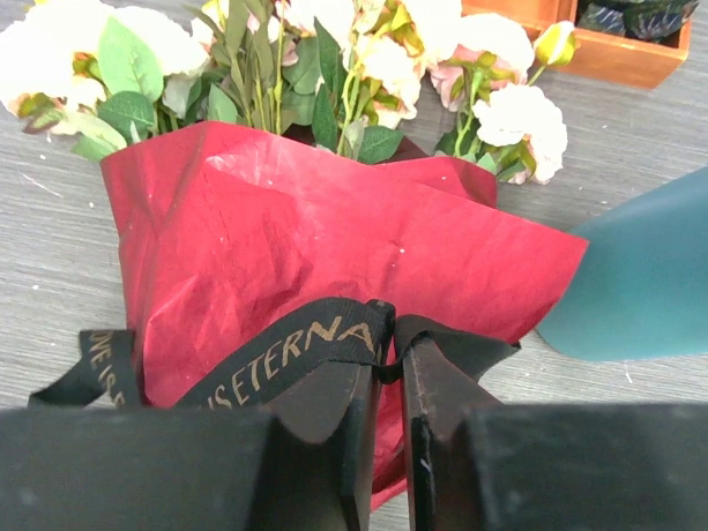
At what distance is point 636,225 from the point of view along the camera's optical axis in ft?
0.717

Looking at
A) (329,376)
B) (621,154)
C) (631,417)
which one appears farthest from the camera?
(621,154)

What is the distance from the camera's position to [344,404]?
8.4cm

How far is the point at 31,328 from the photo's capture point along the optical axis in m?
0.386

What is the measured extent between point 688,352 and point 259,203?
0.211m

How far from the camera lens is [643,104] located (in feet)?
1.279

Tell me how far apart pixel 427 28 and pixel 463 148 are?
8.5 cm

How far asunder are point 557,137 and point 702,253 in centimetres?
18.7

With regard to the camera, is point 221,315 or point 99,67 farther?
point 99,67

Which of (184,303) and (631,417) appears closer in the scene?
(631,417)

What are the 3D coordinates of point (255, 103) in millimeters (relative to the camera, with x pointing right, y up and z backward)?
(-64, 107, -337)

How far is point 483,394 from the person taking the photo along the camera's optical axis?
0.277 ft

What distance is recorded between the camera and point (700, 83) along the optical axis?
1.280 ft

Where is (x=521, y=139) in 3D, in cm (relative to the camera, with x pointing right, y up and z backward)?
(11.5, 8.7, -33.5)

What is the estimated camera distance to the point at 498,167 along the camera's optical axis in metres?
0.357

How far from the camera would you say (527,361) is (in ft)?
1.189

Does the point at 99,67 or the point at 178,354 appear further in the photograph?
the point at 99,67

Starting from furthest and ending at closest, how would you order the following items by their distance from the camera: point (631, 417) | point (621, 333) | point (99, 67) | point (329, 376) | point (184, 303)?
point (99, 67)
point (621, 333)
point (184, 303)
point (329, 376)
point (631, 417)

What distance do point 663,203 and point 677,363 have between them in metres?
0.215

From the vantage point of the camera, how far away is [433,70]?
36.5cm

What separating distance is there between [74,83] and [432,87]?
0.823ft

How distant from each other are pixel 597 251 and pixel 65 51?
1.122 ft

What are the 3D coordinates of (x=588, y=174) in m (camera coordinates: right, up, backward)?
(0.187, 0.072, -0.383)
